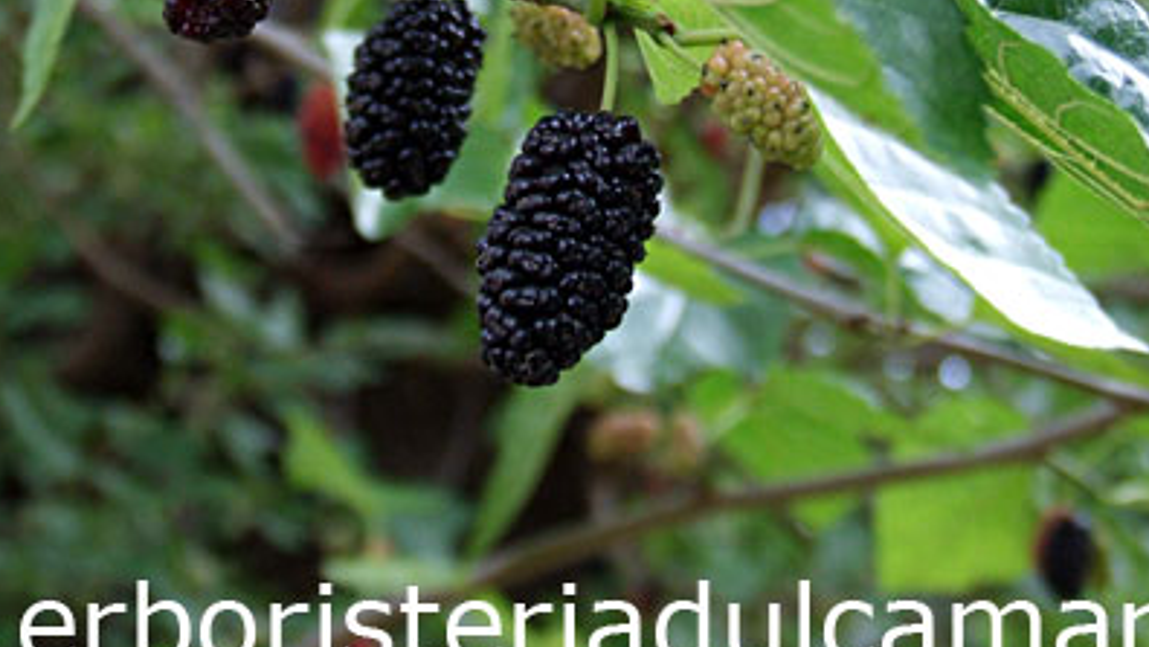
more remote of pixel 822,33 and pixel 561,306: Pixel 561,306
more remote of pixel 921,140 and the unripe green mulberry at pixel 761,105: The unripe green mulberry at pixel 761,105
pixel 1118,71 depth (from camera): 23.6 cm
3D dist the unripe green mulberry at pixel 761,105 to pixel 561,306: 2.8 cm
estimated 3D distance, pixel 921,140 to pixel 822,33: 1.4 cm
